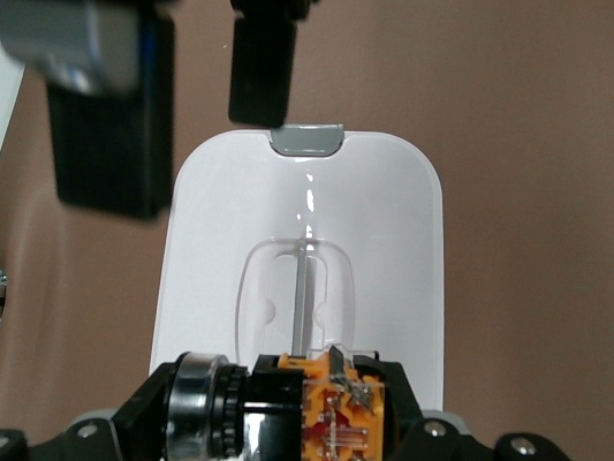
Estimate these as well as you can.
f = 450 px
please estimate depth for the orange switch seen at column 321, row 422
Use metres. 0.125
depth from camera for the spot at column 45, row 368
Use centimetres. 53.3
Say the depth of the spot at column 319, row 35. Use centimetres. 59.2
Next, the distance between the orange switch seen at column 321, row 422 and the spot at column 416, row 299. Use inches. 9.9
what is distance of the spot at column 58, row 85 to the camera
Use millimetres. 118
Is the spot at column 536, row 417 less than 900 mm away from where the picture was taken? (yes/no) Yes
